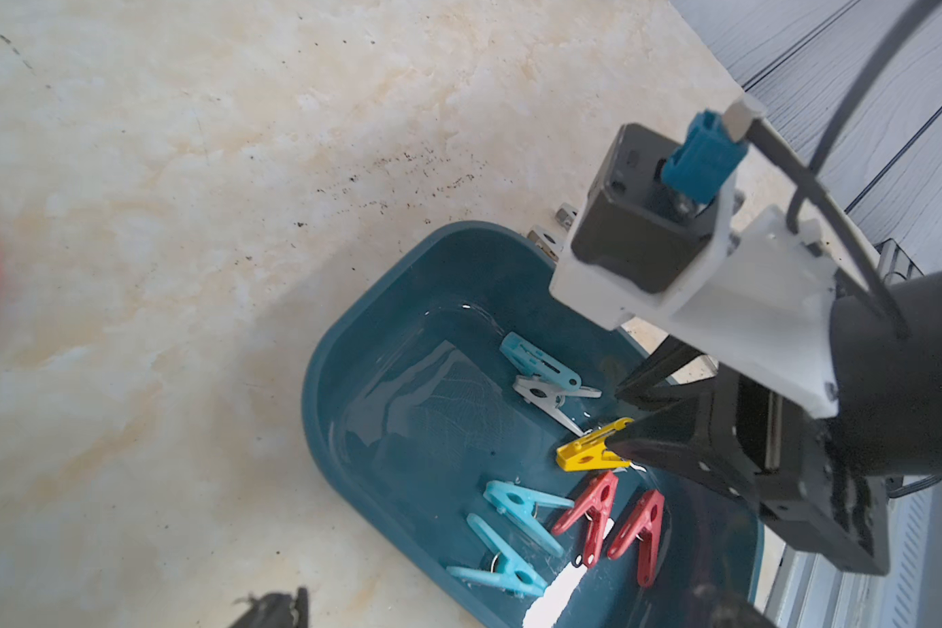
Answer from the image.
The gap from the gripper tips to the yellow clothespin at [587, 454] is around 19.5 cm.
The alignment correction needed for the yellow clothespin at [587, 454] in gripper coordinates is 6.3 cm right and 9.5 cm down.
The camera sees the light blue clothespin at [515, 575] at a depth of 23.9 cm.
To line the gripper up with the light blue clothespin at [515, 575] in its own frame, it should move 1.6 cm right and 12.2 cm down.
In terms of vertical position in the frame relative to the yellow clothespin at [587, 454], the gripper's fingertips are further down.
